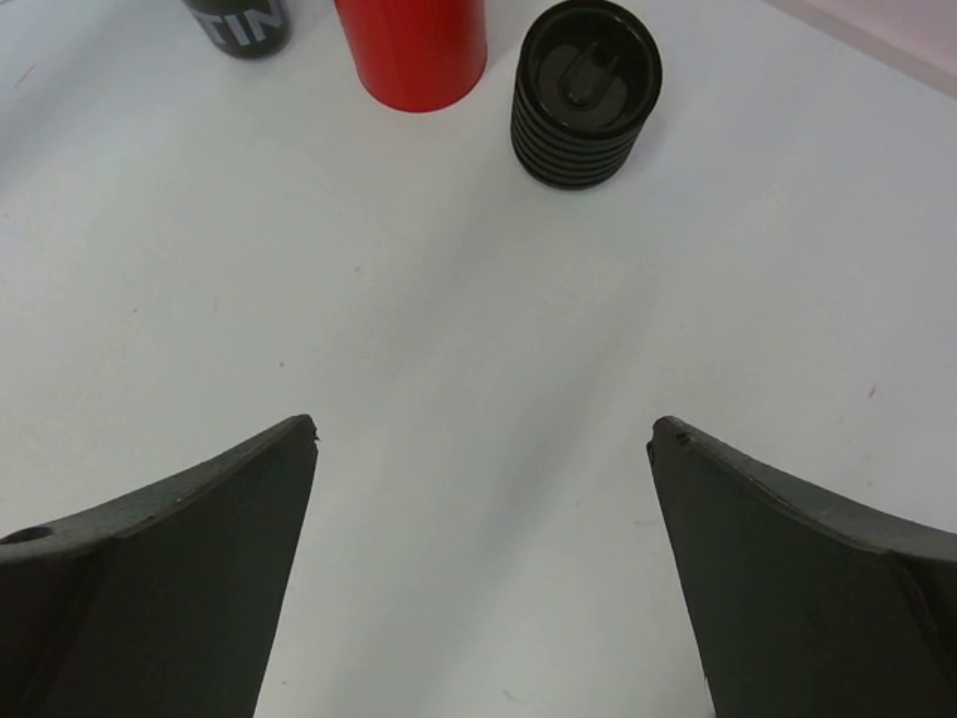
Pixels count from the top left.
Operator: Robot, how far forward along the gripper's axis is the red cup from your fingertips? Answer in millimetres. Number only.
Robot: 328
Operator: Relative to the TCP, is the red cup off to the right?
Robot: no
